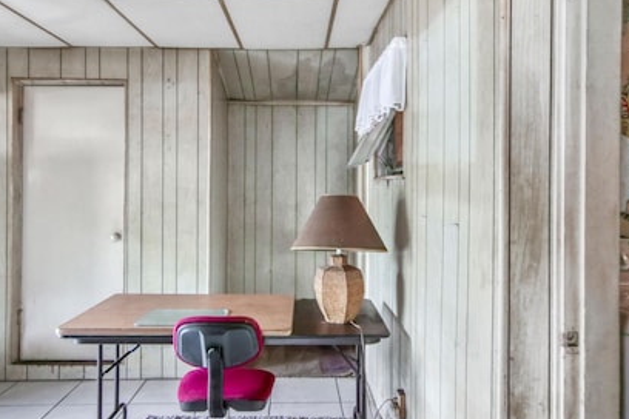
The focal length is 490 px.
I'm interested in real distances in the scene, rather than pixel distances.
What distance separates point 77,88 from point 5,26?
68 cm

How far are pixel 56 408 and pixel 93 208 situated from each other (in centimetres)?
134

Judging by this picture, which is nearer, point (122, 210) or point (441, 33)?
point (441, 33)

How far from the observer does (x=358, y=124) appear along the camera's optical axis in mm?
3141

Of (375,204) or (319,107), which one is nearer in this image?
(375,204)

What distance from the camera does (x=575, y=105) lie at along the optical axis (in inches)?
42.5

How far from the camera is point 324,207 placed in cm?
247

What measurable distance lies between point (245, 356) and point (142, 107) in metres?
2.21

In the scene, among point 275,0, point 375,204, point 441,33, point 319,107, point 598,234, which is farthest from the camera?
point 319,107

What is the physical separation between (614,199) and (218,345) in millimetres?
1520

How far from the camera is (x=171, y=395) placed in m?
3.37

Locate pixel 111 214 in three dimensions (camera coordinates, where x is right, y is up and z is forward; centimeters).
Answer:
(-150, -3, 359)

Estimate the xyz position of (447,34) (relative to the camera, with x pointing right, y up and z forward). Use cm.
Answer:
(45, 59, 160)

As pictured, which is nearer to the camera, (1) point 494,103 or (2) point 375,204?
(1) point 494,103

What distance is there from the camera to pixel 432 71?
1.83 meters

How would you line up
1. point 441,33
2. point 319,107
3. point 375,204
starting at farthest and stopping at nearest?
1. point 319,107
2. point 375,204
3. point 441,33

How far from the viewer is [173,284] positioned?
11.6ft

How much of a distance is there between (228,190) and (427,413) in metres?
2.94

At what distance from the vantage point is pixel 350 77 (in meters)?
3.99

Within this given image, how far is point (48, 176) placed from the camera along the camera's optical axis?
11.7 ft

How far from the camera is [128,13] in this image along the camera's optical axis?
2.70m

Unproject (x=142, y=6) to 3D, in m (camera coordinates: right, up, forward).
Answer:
(-0.95, 1.12, 2.60)

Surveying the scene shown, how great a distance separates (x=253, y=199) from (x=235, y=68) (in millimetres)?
1211
